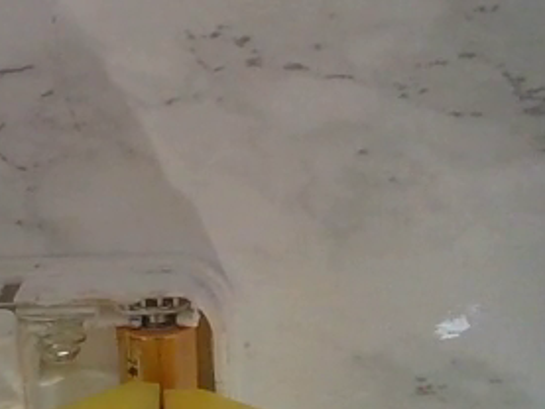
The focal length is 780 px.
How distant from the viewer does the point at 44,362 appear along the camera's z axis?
0.308 ft

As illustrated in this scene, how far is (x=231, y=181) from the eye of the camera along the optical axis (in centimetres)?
10.0

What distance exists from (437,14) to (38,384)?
6.6 cm

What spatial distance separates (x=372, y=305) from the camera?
106 millimetres

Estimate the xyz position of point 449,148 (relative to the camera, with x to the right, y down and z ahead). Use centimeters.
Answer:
(2.2, -0.7, 10.1)

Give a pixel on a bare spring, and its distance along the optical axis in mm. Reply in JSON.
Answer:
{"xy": [46, 335], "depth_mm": 93}

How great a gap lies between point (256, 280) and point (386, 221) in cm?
1.8

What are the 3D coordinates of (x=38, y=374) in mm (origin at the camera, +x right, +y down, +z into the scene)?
(-29, 21, 94)

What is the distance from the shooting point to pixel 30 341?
92 mm

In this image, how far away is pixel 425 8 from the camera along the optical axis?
96 millimetres

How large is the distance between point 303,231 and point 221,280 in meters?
0.013

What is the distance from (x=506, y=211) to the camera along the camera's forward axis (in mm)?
104

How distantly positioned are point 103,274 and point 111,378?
0.042 feet

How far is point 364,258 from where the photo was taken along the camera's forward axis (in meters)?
0.104

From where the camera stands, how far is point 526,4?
96 mm
